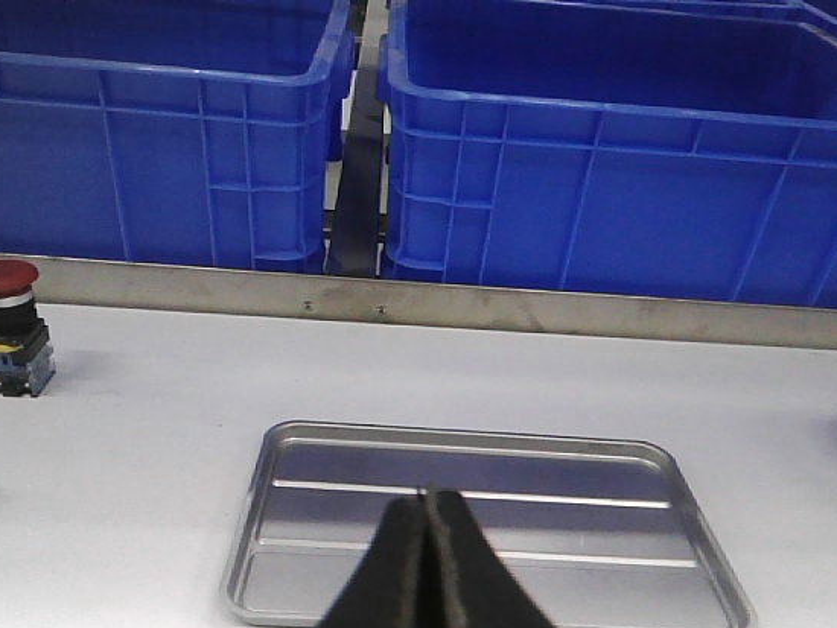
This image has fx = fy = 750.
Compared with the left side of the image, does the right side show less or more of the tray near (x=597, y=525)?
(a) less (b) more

(b)

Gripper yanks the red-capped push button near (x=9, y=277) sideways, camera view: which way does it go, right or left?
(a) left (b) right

(b)

